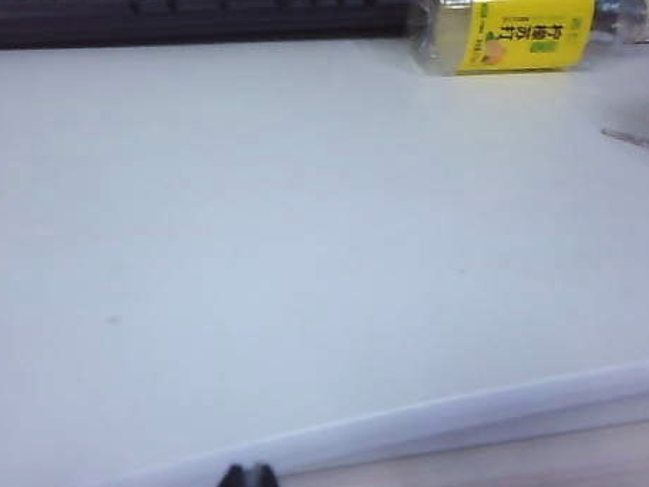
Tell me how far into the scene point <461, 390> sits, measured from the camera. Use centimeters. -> 21.9 centimeters
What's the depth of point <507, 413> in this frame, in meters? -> 0.226 meters
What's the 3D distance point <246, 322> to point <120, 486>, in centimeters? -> 7.2 centimeters
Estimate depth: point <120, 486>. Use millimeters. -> 184 millimeters
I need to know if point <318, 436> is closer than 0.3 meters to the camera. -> yes
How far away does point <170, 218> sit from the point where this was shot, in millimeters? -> 282 millimeters
